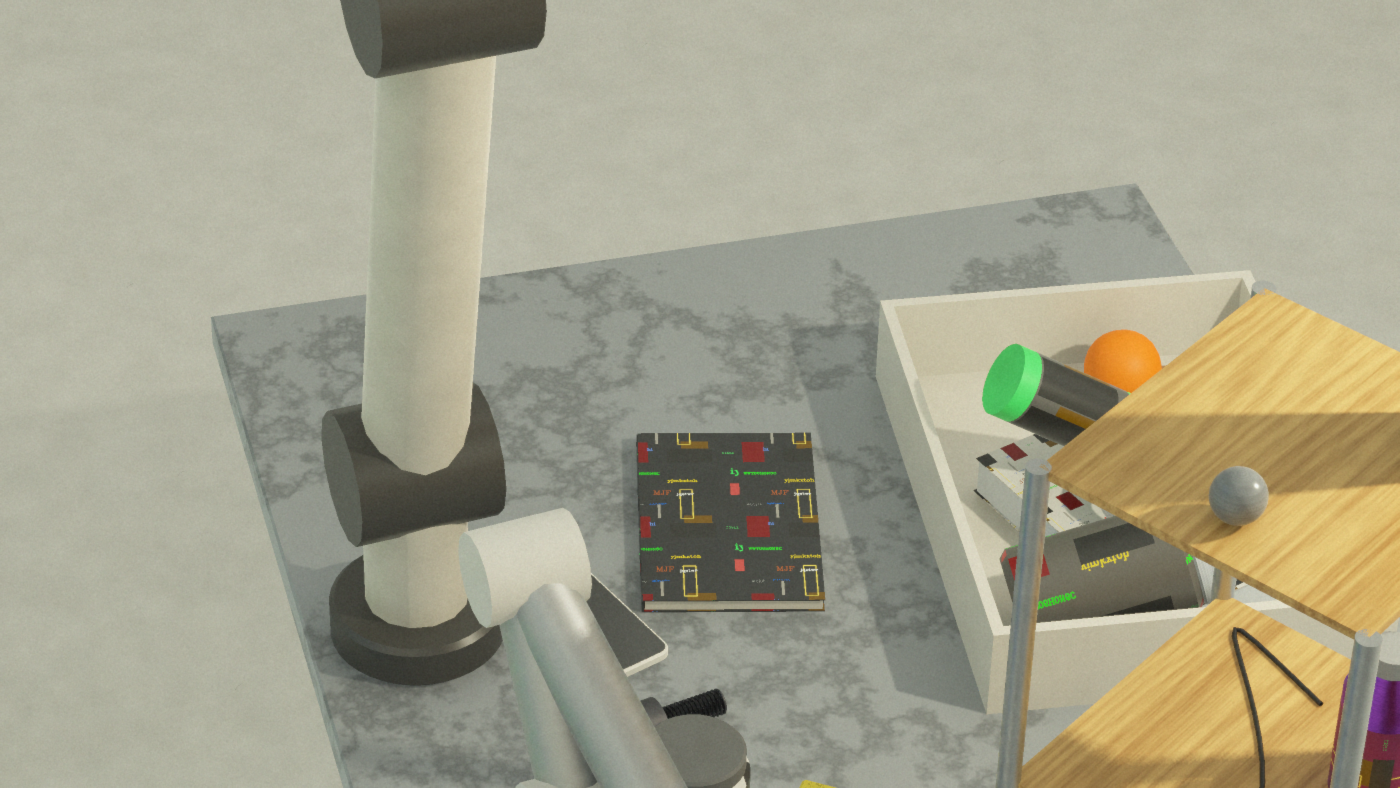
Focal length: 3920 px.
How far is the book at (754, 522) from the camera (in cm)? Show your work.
True size ≈ 13.5 cm
Edges: (639, 522), (818, 522)
Size in the image = 818 − 639 = 179 px
Distance from the camera = focal length × true size / size in the image = 3920 × 13.5 / 179 = 295.6 cm
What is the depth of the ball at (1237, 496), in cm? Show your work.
True size ≈ 3.3 cm
Edges: (1217, 516), (1259, 475)
Size in the image = √((1259 − 1217)² + (516 − 475)²) = 59 px
Distance from the camera = focal length × true size / size in the image = 3920 × 3.3 / 59 = 219.3 cm
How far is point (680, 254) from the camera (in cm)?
324.4
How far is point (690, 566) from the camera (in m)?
2.912
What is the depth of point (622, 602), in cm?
288.5
